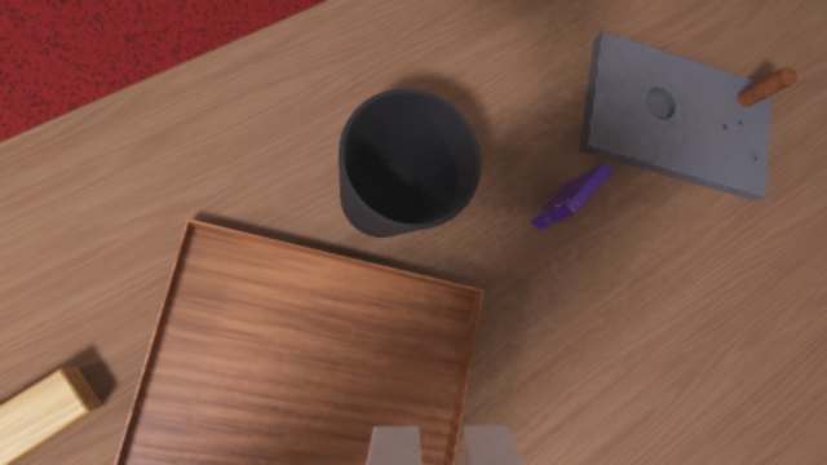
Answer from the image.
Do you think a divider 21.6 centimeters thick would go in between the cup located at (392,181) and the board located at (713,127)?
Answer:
Nope
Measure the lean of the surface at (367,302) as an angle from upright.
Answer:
Approximately 90°
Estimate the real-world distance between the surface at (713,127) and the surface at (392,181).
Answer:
Approximately 27.8 centimeters
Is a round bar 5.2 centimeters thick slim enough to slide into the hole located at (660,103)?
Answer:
Nope
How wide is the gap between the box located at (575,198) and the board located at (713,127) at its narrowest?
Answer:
Approximately 3.0 centimeters
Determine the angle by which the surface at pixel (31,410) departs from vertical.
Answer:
Approximately 90°
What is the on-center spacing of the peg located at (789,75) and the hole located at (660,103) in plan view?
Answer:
Approximately 8.4 centimeters
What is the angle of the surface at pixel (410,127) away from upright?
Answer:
Approximately 8°
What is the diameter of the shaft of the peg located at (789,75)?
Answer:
Approximately 1.5 centimeters
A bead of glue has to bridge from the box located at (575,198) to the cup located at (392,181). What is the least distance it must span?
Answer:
Approximately 7.9 centimeters
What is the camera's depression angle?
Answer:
Approximately 72°
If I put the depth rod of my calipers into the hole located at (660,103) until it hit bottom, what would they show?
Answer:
Approximately 0.9 centimeters
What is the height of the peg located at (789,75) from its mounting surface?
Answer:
Approximately 4.7 centimeters
